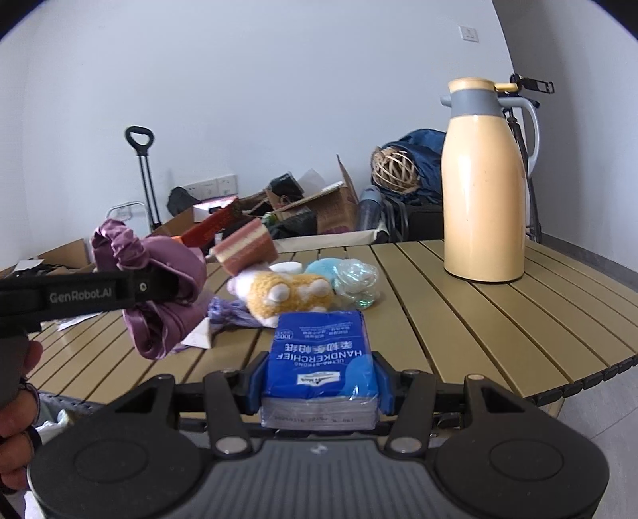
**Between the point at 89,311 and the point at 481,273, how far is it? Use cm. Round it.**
Around 46 cm.

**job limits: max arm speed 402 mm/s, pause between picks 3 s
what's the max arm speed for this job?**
the max arm speed is 402 mm/s.

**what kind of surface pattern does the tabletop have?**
it's made of long parallel slats with thin dark gaps between them.

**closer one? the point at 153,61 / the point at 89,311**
The point at 89,311.

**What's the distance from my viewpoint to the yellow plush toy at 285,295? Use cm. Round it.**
Around 32 cm.

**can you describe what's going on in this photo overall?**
a gripper is reaching toward a slatted tan table with a blue packet, a soft toy, purple cloth and a tall cream jug on it. behind the table there's a pile of boxes and bags against a plain pale wall. part of someone's hand shows at the left edge.

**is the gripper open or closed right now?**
it looks open, with its two jaws spread apart.

